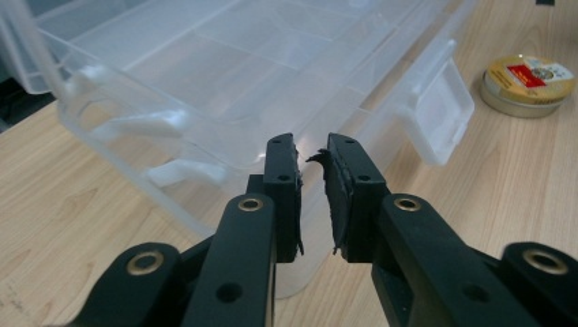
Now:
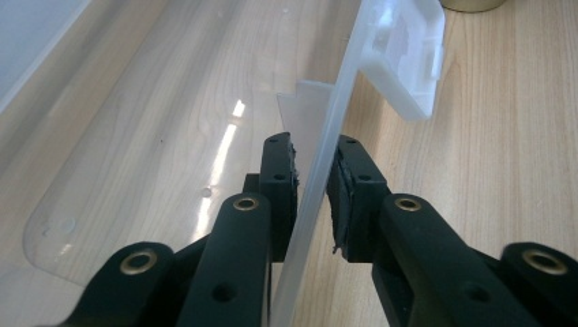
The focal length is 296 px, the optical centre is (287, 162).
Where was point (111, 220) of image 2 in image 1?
[208, 197]
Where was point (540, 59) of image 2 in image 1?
[575, 162]
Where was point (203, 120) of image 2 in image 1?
hidden
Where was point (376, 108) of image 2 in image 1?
[422, 168]
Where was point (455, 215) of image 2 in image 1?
hidden
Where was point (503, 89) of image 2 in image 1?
[536, 177]
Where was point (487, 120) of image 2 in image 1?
[516, 197]
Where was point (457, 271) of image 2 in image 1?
on the gripper
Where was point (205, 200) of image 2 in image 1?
hidden
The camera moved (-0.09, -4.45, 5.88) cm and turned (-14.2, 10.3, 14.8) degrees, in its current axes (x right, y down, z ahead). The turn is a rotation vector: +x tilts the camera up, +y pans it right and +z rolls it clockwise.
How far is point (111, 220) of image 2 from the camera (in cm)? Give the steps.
In image 1: (208, 197)
Lens distortion: small
With the camera's turn undone = (208, 197) rotated by (14.2, -10.3, -14.8) degrees = (152, 151)
Parallax in y = 151 - 220 = -69 px
Pixels from centre = 151 - 162 = -11 px
Depth = (focal length * move down - pixels from centre * move ahead) / parallax = (296 * (-4.45) - (-11) * 5.88) / (-69) = (-1317.2 - (-64.68)) / (-69) = -1252.52 / (-69) = 18.2 cm
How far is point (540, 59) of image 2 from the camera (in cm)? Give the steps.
In image 1: (575, 162)
Lens distortion: small
With the camera's turn undone = (575, 162) rotated by (14.2, -10.3, -14.8) degrees = (482, 31)
Parallax in x = 482 - 540 = -58 px
Pixels from centre = 482 - 287 = 195 px
Depth = (focal length * move right - pixels from centre * move ahead) / parallax = (296 * (-0.09) - 195 * 5.88) / (-58) = (-26.64 - 1146.6) / (-58) = -1173.24 / (-58) = 20.2 cm
